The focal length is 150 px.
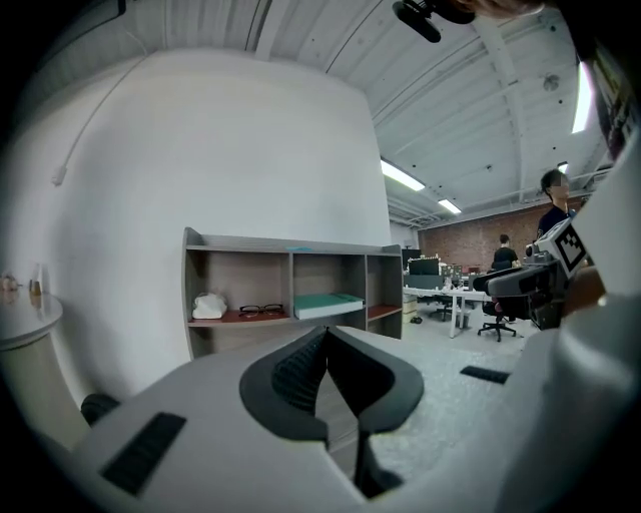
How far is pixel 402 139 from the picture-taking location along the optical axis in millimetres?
1613

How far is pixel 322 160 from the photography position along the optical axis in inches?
27.17

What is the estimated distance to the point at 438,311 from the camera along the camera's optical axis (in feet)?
9.711

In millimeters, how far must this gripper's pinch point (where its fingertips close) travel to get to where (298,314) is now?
342

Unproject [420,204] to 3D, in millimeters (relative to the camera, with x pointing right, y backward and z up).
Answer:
(2676, -3623, 1367)

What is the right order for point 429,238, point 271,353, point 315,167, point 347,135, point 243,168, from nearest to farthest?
point 271,353 < point 243,168 < point 315,167 < point 347,135 < point 429,238

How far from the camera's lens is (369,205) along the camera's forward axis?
0.810m

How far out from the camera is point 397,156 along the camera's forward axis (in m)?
1.971

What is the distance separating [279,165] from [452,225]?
5938 mm

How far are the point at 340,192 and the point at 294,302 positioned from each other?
55.4cm

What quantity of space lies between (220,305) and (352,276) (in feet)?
1.711

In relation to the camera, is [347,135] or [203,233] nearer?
[203,233]

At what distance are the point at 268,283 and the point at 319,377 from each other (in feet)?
1.621

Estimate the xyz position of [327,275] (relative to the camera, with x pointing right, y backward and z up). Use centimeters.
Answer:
(1.9, -65.7, -9.0)

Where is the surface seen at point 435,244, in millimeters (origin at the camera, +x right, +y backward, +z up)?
(4102, -4765, 349)

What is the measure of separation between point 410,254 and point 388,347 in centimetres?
511.8

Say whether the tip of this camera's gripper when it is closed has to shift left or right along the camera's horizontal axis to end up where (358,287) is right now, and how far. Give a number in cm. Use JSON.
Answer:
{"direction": "right", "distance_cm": 14.3}

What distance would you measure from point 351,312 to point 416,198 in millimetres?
3815

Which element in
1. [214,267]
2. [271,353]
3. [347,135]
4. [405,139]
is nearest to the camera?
[271,353]

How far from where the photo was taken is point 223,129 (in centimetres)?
47.5

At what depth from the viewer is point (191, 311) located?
0.335 m

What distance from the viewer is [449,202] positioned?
273.8 centimetres

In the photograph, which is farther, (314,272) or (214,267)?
(314,272)

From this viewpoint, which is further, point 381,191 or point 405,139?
point 405,139

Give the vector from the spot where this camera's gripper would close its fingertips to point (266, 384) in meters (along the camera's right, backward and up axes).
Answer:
(-0.028, 0.068, 0.007)

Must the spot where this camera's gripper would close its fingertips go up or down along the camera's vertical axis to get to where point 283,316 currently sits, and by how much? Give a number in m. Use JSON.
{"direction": "down", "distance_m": 0.142}

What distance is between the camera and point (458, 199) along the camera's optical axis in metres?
3.226
